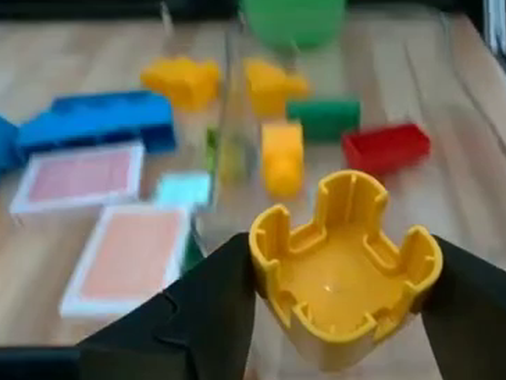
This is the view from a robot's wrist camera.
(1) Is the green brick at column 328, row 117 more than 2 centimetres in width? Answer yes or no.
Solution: yes
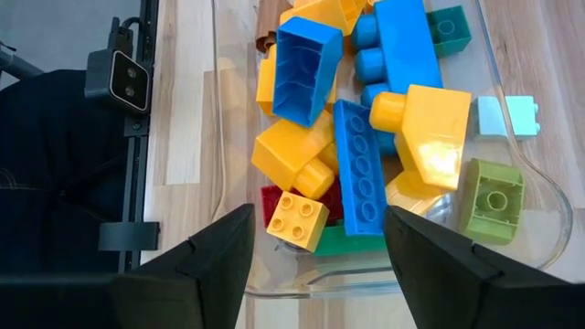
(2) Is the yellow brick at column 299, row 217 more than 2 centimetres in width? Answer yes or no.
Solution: yes
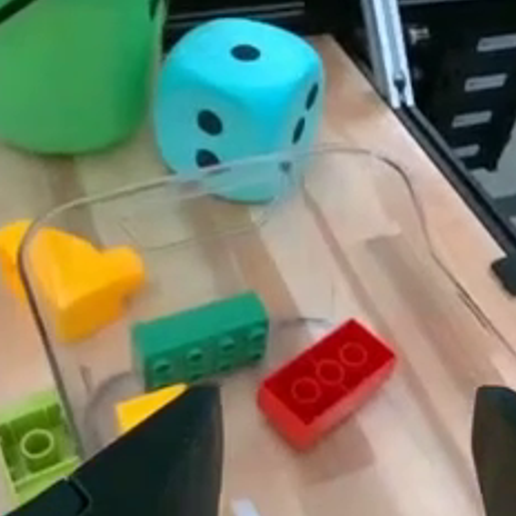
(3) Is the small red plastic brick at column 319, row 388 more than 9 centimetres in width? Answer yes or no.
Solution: no
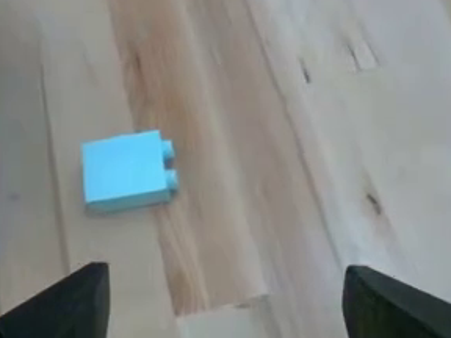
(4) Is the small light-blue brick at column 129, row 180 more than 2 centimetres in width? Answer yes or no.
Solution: yes
